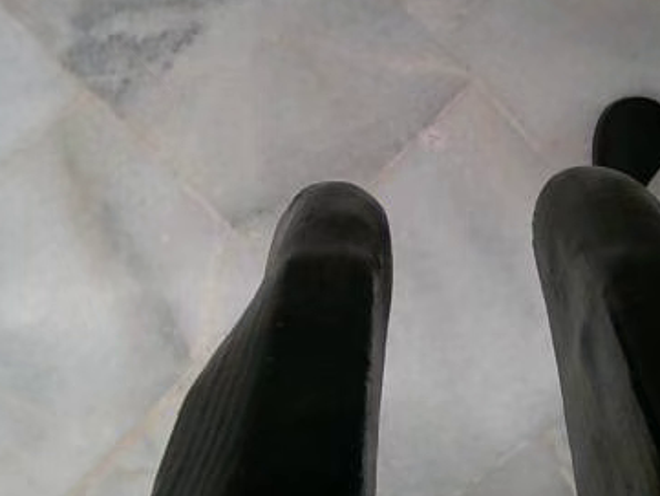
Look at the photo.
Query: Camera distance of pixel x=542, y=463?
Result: around 65.3 centimetres
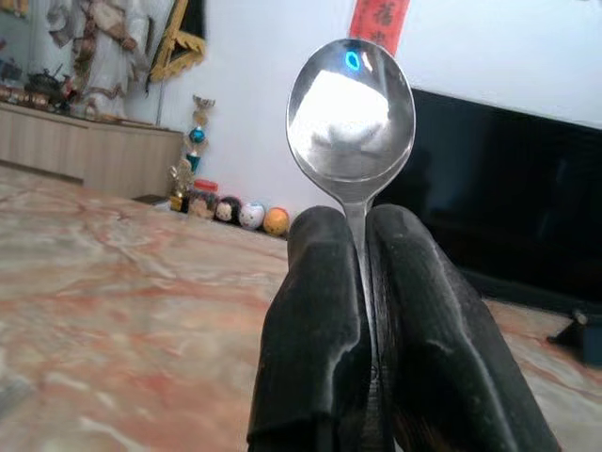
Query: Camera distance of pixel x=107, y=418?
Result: around 29.4 centimetres
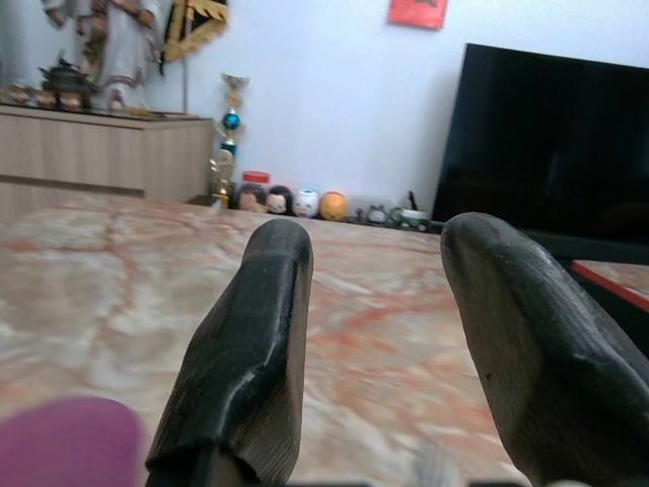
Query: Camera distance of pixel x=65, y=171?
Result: around 102.7 centimetres
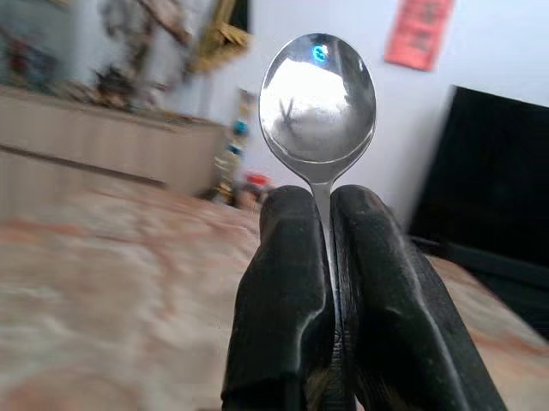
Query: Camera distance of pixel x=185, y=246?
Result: around 58.7 centimetres
